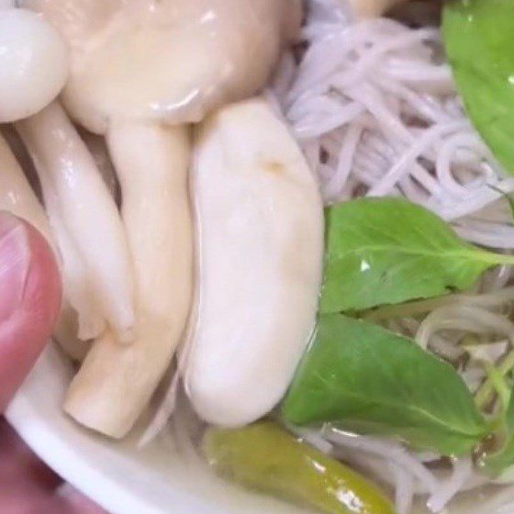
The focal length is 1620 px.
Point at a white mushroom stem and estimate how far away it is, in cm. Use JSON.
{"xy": [251, 263], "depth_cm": 24.4}
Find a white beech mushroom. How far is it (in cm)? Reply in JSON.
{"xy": [143, 100], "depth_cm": 24.7}
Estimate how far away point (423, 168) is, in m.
0.27
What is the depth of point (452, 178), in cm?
26.5
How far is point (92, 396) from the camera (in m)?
0.24
